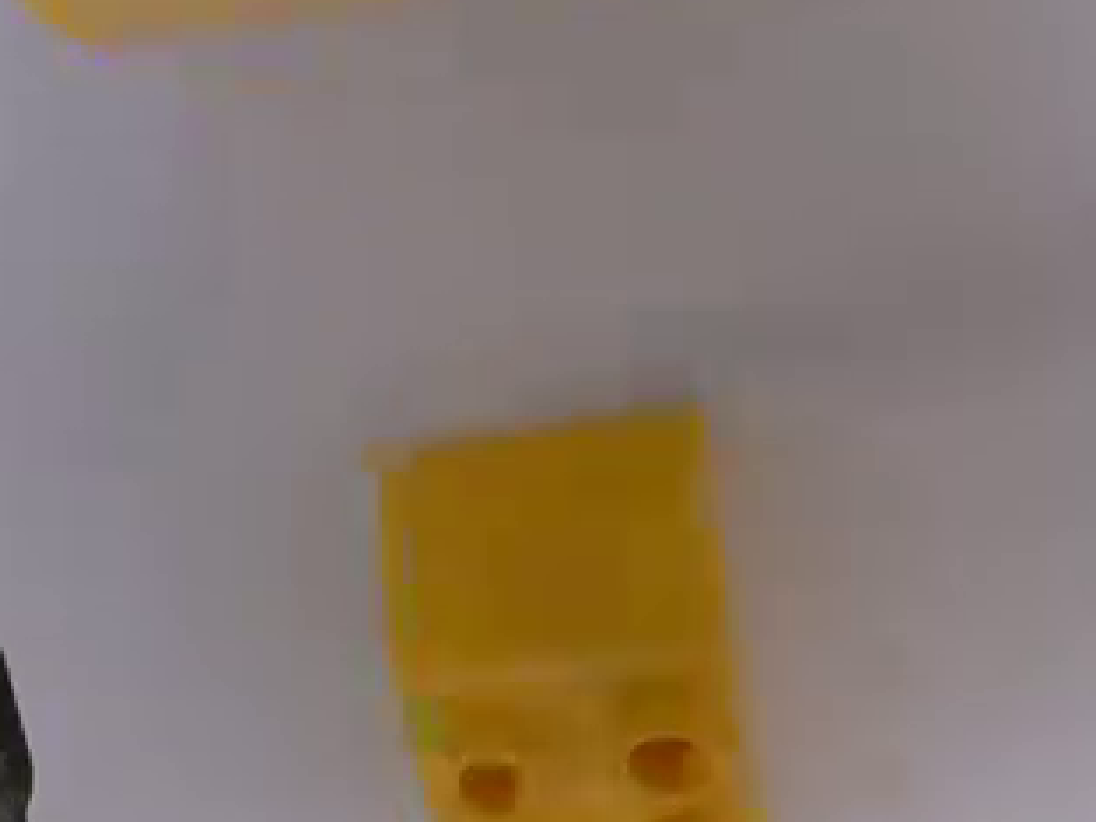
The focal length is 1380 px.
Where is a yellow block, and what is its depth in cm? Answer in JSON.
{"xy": [579, 683], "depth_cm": 12.0}
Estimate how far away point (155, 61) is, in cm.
12.1
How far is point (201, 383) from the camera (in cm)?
13.3
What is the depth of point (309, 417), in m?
0.135
